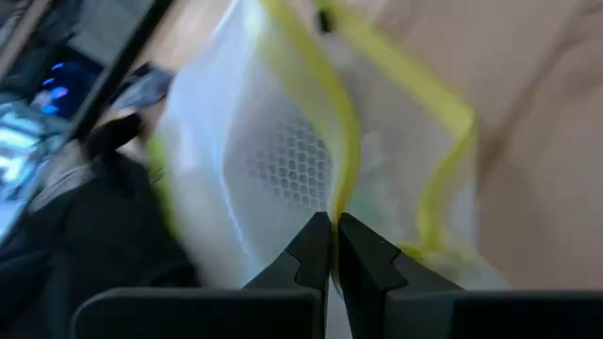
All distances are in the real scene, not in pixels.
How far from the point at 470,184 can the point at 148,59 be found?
0.448 m

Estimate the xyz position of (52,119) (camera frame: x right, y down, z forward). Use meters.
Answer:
(-1.953, -0.411, 2.342)

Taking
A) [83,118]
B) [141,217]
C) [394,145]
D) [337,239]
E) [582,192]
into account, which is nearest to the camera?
[337,239]

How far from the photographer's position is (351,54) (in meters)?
0.227

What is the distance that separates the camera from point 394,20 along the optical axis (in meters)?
0.217

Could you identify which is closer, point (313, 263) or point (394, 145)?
point (313, 263)

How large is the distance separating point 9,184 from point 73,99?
1.297 meters

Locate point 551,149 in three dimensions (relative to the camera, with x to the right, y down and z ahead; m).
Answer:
(0.116, -0.011, 0.141)

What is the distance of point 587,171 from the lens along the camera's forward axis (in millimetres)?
131

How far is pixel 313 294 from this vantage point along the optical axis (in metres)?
0.035

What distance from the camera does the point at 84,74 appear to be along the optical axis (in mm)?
2284

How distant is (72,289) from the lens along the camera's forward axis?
0.216 m

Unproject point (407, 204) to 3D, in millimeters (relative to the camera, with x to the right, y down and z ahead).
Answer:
(57, 18, 167)

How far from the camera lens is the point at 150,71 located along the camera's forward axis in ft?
1.157

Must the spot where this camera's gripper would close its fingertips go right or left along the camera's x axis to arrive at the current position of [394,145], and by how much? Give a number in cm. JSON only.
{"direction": "right", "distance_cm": 4.4}

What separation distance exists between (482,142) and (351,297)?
12.3cm

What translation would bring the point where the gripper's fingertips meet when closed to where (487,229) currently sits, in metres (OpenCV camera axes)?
(0.077, 0.008, 0.035)

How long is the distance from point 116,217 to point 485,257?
254 mm

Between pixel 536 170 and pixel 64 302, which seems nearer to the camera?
pixel 536 170

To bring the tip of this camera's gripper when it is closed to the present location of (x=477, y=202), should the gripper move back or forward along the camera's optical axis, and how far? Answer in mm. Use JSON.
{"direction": "forward", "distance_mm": 40}

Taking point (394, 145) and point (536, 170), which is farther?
point (394, 145)

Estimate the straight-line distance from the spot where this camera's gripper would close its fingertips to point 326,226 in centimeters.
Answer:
2.0

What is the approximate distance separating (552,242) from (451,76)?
0.334ft

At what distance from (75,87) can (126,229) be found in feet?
8.751

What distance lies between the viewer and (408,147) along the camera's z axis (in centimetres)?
17.8

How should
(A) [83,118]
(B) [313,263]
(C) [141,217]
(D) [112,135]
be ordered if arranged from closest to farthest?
(B) [313,263]
(C) [141,217]
(D) [112,135]
(A) [83,118]

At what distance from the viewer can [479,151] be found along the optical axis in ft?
0.517
